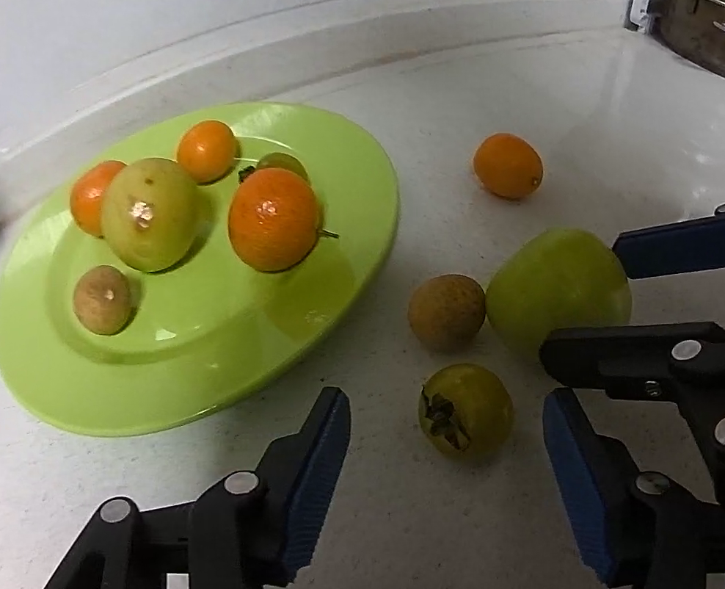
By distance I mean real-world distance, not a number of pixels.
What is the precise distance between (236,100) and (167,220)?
17.9 centimetres

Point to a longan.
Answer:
(446, 313)

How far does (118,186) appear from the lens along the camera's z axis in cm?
16.7

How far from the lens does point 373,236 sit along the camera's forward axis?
0.178 metres

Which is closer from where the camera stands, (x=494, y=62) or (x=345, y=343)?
(x=345, y=343)

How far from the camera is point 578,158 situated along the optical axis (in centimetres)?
23.9

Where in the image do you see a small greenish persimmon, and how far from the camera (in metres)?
(467, 408), 0.120 metres

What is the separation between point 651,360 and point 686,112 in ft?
1.070

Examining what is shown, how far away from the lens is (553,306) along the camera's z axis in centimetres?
12.4

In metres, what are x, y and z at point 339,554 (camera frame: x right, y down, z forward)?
(-0.010, 0.077, 0.119)

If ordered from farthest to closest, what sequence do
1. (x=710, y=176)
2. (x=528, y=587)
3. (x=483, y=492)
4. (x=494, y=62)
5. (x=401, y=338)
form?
1. (x=494, y=62)
2. (x=710, y=176)
3. (x=401, y=338)
4. (x=483, y=492)
5. (x=528, y=587)

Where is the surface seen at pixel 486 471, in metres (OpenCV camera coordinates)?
(0.037, 0.056, 0.131)

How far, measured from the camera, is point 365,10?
31.5cm

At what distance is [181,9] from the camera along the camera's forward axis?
0.828 feet

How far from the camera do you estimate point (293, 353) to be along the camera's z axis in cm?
14.5

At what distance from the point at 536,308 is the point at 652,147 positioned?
0.211 m

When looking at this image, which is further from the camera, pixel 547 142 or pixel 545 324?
pixel 547 142

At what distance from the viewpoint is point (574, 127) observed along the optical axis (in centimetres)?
26.4

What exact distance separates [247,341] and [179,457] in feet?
0.162
